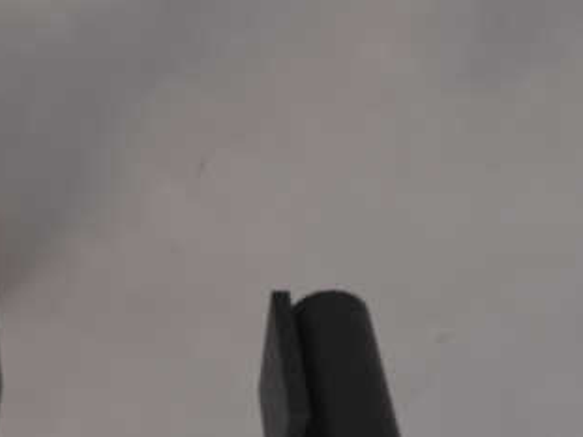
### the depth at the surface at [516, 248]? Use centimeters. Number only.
17.1

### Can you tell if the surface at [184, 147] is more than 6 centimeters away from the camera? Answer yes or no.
yes

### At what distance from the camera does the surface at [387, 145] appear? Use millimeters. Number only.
156

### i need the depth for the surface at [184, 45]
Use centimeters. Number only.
14.1

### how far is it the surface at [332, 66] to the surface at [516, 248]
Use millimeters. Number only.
47

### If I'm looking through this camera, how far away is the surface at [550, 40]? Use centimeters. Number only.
15.0

